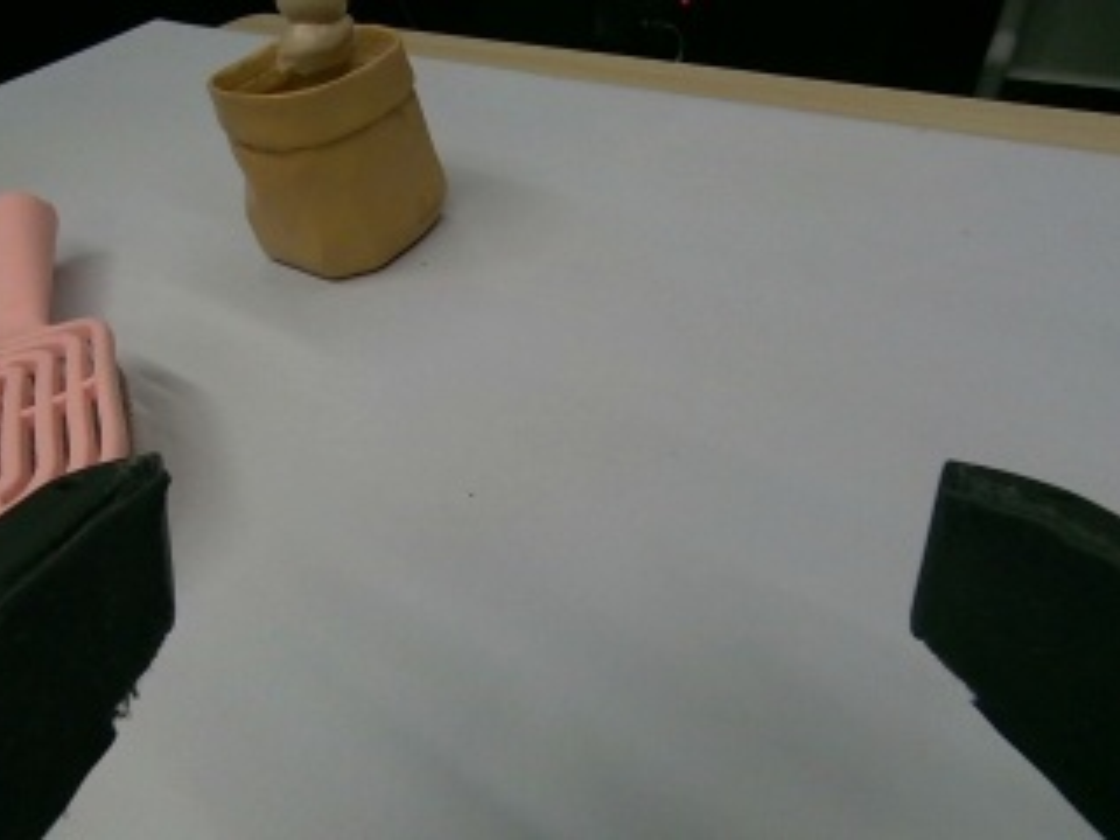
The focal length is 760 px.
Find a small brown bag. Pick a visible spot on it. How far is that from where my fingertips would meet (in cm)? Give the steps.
Where the fingertips would meet: pixel (524, 464), depth ~ 11.2 cm
Small brown bag: pixel (327, 134), depth ~ 26.9 cm
Forward = object depth - fingertip depth = 26.9 - 11.2 = 15.7 cm
Right of the fingertips ~ -5.7 cm
Down from the fingertips ~ -10.7 cm
Straight-line distance = sqrt(forward**2 + right**2 + down**2) = sqrt(15.7**2 + (-5.7)**2 + (-10.7)**2) = 19.8 cm
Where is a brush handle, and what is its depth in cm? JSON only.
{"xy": [19, 218], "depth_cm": 31.5}
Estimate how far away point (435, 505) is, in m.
0.220
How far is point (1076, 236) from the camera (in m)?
0.275
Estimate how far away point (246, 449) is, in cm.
24.7
